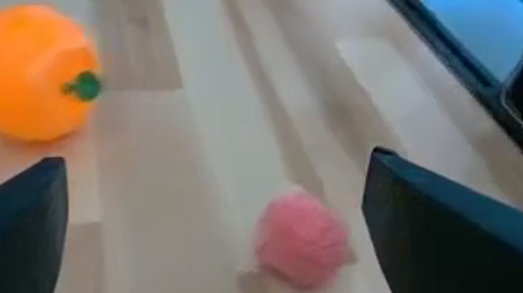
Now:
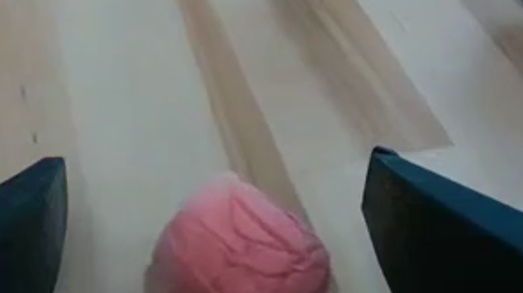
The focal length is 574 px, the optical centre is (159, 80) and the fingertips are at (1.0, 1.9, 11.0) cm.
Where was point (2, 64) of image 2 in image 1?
[163, 136]
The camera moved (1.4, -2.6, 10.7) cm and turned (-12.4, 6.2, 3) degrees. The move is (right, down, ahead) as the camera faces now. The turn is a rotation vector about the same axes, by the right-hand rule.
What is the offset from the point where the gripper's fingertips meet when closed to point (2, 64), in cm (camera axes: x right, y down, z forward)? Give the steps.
In image 1: (163, 136)
Lens distortion: small
Without the rotation = (163, 136) rotated by (12.4, -6.2, -3) degrees = (100, 13)
Shift in x = 100 - 2 = 98 px
Pixels from centre = 100 - 159 = -59 px
Depth = (focal length * move right - pixels from centre * move ahead) / shift = (574 * 1.4 - (-59) * 10.7) / 98 = (803.6 - (-631.3)) / 98 = 1434.9 / 98 = 14.6 cm
Right of the camera = (x - centre x) * depth / focal length = (2 - 159) * 14.6 / 574 = -4.0 cm
Down from the camera = (y - centre y) * depth / focal length = (64 - 80) * 14.6 / 574 = -0.4 cm
Offset = (right, down, depth) - fingertips = (-4.0, -0.4, 14.6) - (1.0, 1.9, 11.0) = (-5.0, -2.3, 3.6) cm
Would closing now pinch that exact spot? no
